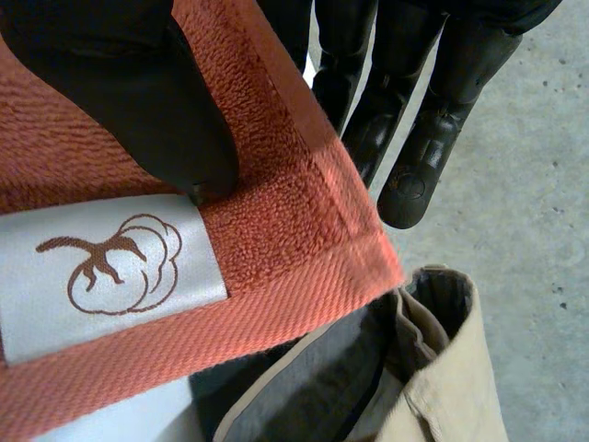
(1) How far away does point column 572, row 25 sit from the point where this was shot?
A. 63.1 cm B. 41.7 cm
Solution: B.
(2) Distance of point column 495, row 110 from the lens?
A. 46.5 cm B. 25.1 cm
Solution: A.
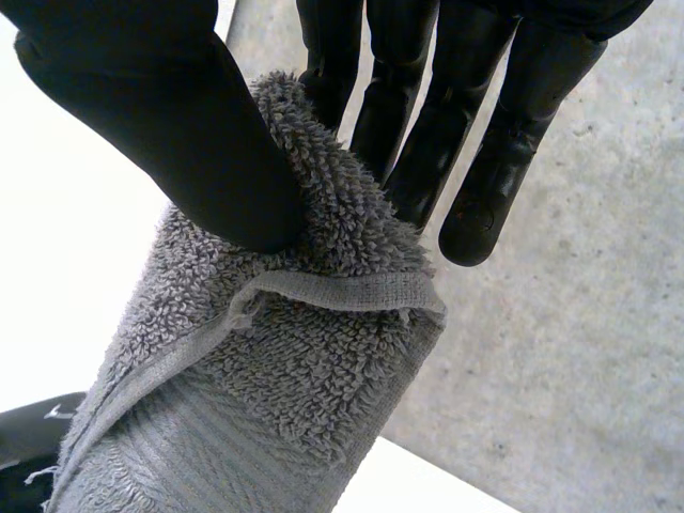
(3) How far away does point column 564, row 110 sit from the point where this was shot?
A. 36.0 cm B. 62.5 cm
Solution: B.
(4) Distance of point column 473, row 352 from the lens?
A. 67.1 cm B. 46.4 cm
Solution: A.
